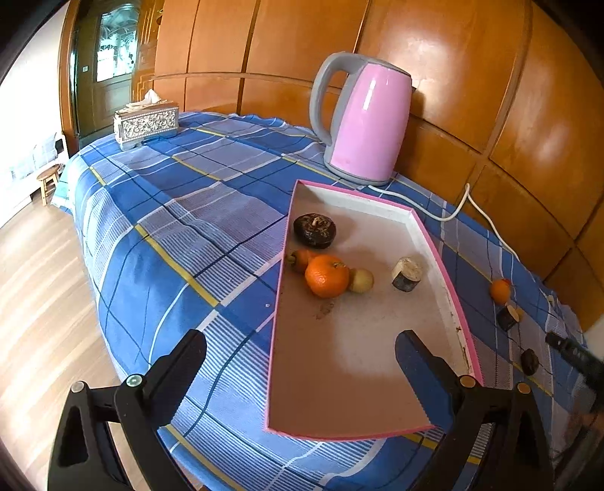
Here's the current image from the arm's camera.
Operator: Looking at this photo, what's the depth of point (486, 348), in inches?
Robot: Looks like 8.1 inches.
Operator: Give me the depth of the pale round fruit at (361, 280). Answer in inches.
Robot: 8.1 inches, roughly.
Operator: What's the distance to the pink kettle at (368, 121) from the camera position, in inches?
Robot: Estimated at 12.8 inches.
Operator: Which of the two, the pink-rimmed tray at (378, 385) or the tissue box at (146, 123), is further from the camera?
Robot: My answer is the tissue box.
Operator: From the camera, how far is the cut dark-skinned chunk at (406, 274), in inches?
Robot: About 8.8 inches from the camera.
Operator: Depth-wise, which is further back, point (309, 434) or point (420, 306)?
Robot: Point (420, 306) is deeper.
